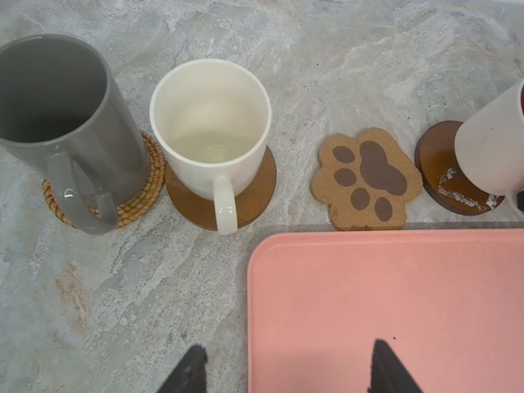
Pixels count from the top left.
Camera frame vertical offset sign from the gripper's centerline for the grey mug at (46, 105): Up
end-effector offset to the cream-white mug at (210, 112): 6.3 cm to the left / 2.0 cm up / 19.6 cm forward
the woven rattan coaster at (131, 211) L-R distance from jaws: 13.9 cm to the left
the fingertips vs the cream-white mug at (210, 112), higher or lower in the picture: Lower
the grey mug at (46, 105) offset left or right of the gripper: 17.9 cm to the left
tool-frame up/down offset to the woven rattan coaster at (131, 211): 5.9 cm down
